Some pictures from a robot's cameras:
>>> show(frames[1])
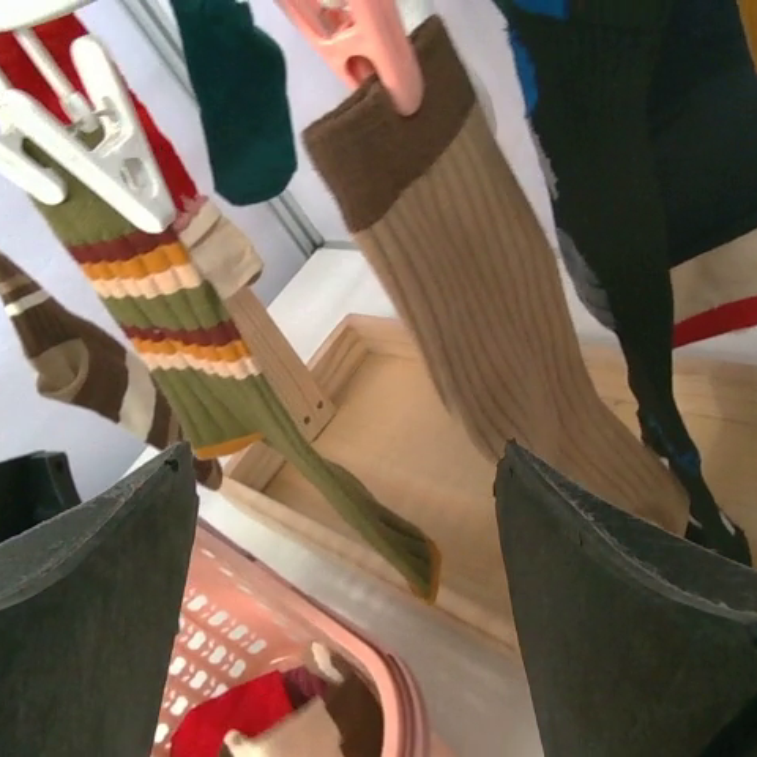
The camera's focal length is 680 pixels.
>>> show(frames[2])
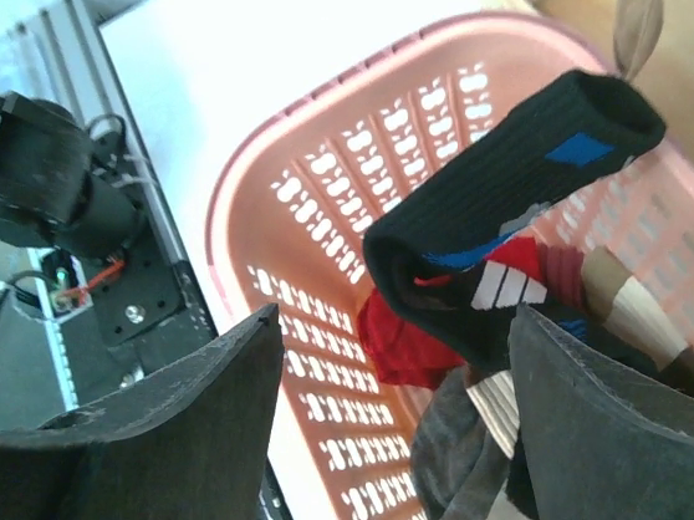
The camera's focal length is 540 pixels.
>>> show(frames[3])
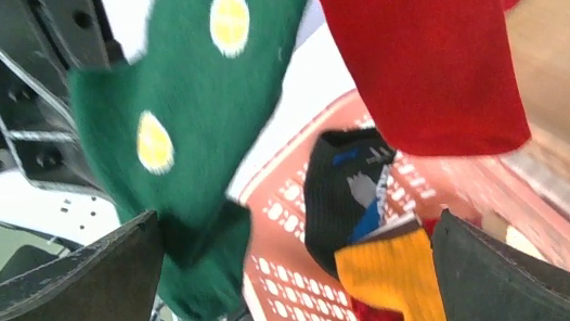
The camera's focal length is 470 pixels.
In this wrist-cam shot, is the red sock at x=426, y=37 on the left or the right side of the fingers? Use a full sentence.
The red sock at x=426, y=37 lies to the gripper's right.
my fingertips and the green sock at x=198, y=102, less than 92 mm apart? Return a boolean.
true
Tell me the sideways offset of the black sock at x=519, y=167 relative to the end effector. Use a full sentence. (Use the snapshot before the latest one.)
To be in line with the black sock at x=519, y=167, the fingertips should slide 44 mm to the right.
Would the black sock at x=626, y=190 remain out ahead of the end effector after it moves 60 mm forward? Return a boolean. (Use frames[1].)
true
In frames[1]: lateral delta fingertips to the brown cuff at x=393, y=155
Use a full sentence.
The left/right gap between the gripper fingers and the brown cuff at x=393, y=155 measures 12 mm to the right.
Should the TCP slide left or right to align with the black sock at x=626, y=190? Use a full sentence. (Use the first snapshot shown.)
For alignment with the black sock at x=626, y=190, the direction of travel is right.
